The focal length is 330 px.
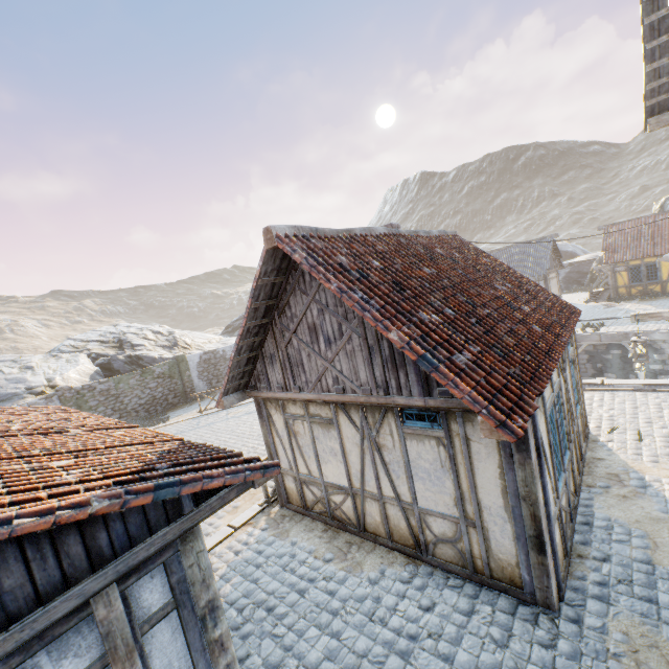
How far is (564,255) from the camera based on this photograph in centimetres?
4644

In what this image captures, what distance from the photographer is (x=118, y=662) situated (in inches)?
104

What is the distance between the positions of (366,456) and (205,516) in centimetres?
353

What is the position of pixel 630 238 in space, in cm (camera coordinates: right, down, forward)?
(2218, -716, 2503)

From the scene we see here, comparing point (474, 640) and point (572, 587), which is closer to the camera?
point (474, 640)

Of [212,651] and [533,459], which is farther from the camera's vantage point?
[533,459]

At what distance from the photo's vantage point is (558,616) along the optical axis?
4504 millimetres

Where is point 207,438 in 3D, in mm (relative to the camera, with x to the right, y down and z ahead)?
(-5514, 4516, 14523)

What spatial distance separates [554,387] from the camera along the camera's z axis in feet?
18.9

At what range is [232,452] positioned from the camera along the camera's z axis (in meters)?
4.42

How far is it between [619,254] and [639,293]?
3181 millimetres

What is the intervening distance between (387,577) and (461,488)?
215 cm

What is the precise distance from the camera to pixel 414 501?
5645mm

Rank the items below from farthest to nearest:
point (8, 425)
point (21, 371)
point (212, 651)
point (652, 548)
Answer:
point (21, 371) → point (8, 425) → point (652, 548) → point (212, 651)

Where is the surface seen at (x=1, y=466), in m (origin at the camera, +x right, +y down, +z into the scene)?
(-3.56, 1.41, 3.57)

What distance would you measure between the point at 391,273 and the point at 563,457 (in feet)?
14.1

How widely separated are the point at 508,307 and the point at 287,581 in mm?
6657

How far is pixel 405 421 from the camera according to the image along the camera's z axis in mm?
5453

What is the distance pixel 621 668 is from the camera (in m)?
3.82

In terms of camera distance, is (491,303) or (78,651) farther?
(491,303)

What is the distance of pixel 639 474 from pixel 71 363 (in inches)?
1070

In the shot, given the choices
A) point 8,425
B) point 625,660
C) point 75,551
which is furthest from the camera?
point 8,425

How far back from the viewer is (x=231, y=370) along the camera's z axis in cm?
686
